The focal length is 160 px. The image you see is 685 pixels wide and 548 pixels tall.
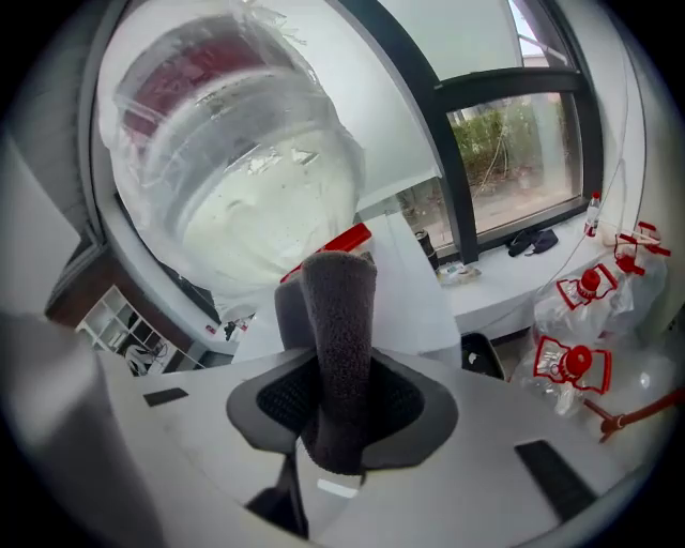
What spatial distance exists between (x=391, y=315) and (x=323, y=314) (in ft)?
0.239

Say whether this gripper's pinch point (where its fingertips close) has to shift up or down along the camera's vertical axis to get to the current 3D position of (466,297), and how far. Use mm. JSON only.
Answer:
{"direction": "down", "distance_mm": 54}

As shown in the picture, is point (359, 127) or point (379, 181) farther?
point (379, 181)

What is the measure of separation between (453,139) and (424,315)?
1.999 feet

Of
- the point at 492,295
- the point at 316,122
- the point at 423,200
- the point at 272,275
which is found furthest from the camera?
the point at 423,200

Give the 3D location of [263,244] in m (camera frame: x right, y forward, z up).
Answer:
(-0.068, 0.130, 0.022)

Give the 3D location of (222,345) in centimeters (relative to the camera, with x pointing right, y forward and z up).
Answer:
(-137.4, 149.4, -85.8)

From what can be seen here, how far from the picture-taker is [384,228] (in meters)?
0.261

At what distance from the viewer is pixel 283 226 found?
12.7 cm

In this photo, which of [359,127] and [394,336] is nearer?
[394,336]

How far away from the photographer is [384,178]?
58.6 centimetres

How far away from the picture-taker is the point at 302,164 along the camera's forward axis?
0.345 ft

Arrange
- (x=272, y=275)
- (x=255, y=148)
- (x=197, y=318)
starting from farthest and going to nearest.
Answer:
(x=197, y=318)
(x=272, y=275)
(x=255, y=148)

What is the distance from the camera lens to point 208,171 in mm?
82

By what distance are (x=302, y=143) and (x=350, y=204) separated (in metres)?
0.077

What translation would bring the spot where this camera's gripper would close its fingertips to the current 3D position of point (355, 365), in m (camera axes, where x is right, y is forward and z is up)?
(0.014, -0.028, 0.002)

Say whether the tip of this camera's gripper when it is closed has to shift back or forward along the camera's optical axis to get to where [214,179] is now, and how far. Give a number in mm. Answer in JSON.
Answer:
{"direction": "back", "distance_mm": 21}

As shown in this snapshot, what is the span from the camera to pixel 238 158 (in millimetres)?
83

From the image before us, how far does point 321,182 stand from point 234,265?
11.0 centimetres

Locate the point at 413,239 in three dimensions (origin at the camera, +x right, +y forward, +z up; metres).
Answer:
(0.094, 0.201, 0.041)

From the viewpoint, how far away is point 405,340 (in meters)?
0.106

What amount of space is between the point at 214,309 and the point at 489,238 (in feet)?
8.822

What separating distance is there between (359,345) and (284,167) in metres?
0.124

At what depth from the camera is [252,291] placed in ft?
0.556

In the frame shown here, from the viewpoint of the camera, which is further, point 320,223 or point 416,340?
point 320,223

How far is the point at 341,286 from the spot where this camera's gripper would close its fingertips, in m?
0.055

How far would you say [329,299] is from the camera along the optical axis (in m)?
0.077
